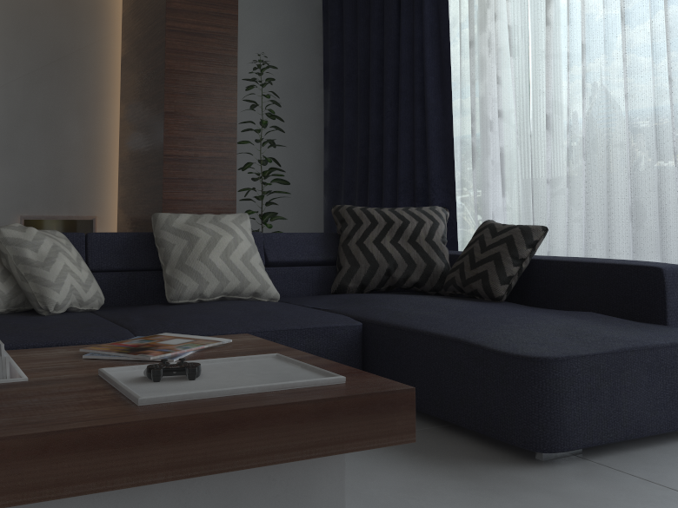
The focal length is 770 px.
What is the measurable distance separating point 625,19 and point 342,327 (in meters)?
2.06

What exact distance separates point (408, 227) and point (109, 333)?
1.69 metres

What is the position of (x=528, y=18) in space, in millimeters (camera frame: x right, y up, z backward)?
(1046, 1297, -4155)

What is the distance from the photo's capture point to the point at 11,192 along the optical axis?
5.02 m

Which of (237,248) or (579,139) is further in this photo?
(579,139)

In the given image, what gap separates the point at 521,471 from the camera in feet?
6.97

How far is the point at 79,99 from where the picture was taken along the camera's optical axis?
17.1 feet

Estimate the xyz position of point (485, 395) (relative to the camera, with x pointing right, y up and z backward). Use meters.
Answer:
(0.42, -0.41, -2.32)

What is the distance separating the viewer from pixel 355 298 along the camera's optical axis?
3.35m

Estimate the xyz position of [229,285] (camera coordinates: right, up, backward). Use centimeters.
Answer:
(-46, -13, -321)

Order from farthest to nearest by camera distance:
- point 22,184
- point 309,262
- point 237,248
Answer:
point 22,184 > point 309,262 > point 237,248

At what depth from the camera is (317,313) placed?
2943 millimetres

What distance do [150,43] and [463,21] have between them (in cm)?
194

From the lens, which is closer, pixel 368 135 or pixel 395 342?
pixel 395 342

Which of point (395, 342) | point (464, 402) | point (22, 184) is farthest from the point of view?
point (22, 184)

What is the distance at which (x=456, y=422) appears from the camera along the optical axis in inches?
95.9

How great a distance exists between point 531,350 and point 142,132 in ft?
10.6

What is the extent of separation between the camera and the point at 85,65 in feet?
17.1

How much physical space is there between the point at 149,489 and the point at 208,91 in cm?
343

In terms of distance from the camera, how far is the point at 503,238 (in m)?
3.33

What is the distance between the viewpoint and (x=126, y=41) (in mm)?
5083

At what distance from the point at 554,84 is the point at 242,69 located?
2.56 meters

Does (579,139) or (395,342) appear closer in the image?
(395,342)
